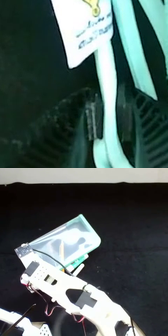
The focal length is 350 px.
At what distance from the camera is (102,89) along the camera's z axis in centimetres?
13.0

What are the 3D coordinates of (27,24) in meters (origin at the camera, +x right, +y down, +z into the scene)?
(-0.021, -0.022, 0.135)

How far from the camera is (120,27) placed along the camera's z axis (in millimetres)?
130

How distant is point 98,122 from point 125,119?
1.1 cm

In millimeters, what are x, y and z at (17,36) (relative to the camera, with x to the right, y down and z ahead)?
(-25, -18, 138)

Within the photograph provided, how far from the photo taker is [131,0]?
129 mm

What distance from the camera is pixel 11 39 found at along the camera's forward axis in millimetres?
139

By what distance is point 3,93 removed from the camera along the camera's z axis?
151 millimetres

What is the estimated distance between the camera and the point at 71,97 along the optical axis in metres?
0.124

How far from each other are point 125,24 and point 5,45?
0.153ft

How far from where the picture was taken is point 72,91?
0.147 meters

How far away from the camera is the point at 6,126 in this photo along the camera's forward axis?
0.160 m

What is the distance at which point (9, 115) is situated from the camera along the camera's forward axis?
157 mm

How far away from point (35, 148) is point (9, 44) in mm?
51

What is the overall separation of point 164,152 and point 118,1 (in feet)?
0.186

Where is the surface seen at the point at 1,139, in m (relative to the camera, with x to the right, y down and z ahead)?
(-0.035, 0.023, 0.164)

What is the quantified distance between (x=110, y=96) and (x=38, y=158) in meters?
0.039
